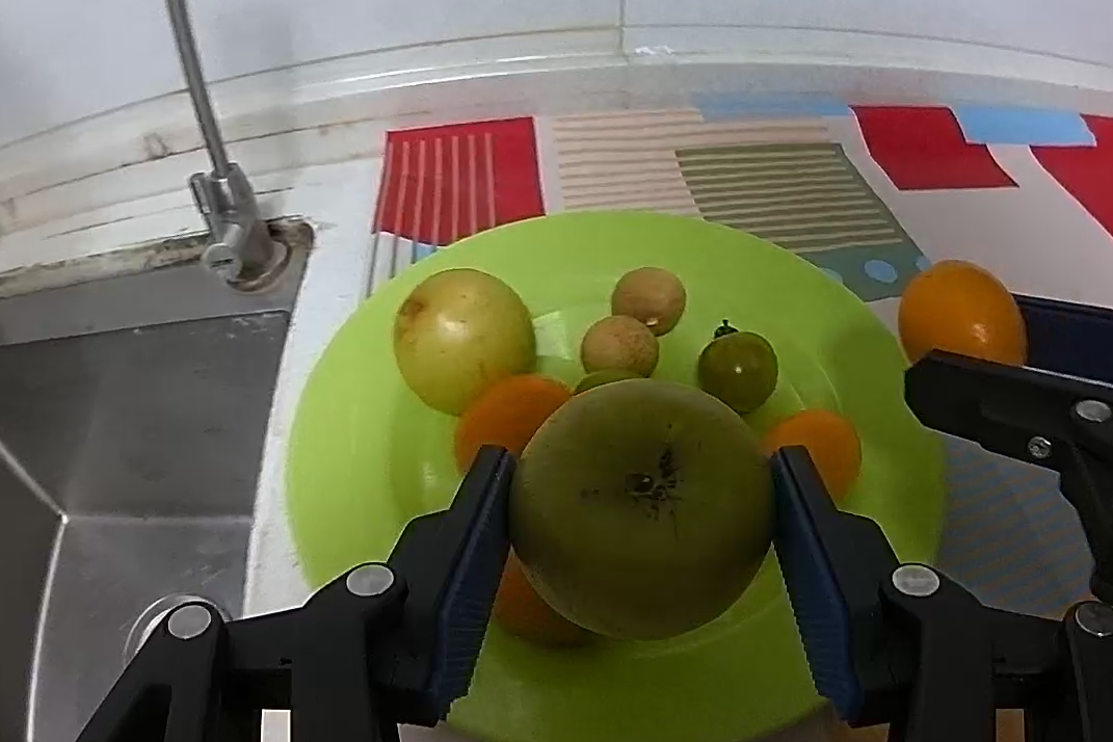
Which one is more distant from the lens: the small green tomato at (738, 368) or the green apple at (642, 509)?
Farther: the small green tomato

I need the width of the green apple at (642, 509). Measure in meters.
It measures about 0.045 meters.

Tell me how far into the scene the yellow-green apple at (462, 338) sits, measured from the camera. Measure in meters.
Roughly 0.193 meters.

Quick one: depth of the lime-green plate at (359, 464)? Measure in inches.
Looks like 7.5 inches.

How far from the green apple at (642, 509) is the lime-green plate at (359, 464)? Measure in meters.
Looks like 0.132 meters.

